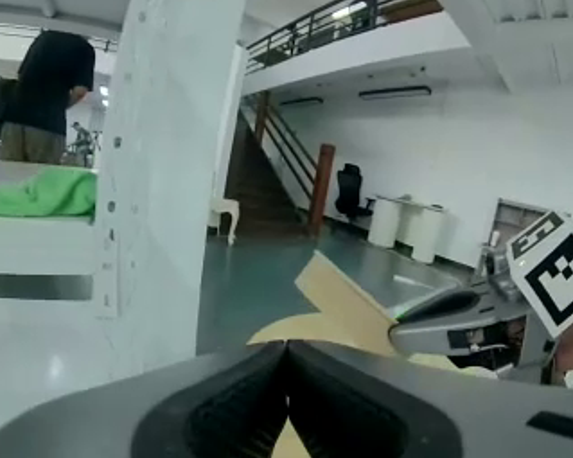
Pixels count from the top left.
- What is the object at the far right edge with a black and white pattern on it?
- It is a white block with black square marker patterns on its faces.
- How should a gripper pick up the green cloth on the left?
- Pinch a raised fold of the cloth and lift it slowly so it doesn't snag on the white surface.
- From this vantage point, how far off is the point at pixel (338, 299)? Reply in plain English.
- About 0.29 m from the camera.
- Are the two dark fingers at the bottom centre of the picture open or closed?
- They look closed, with their tips meeting in the middle.
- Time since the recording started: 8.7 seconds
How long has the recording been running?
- The recording has been running for 8.7 seconds.
